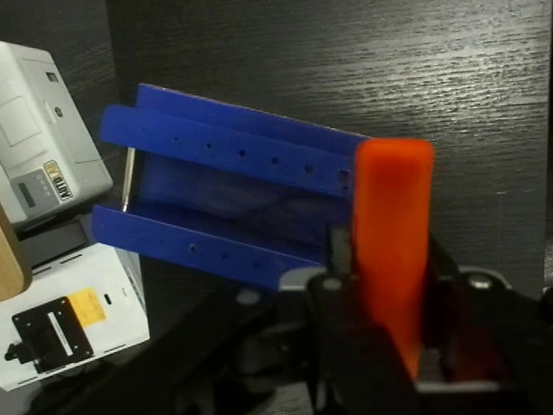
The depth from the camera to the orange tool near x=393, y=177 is 14.0 cm.
